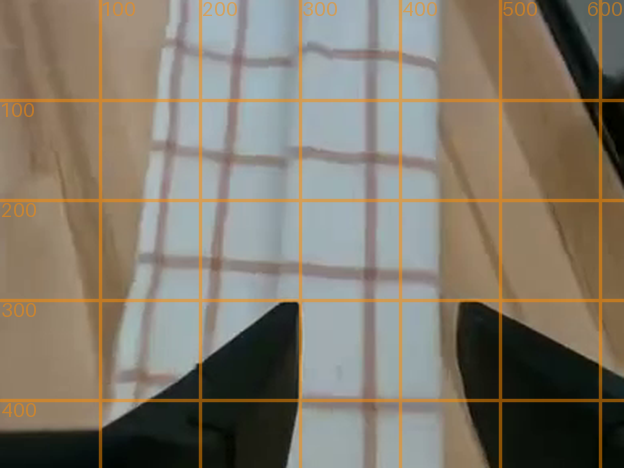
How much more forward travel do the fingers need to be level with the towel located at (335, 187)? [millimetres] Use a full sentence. Measured along the approach axis, the fingertips are short of the towel located at (335, 187) by 207 mm.
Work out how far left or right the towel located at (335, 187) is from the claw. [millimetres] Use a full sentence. The lateral shift required before the jaws line up with the towel located at (335, 187) is 12 mm to the left.
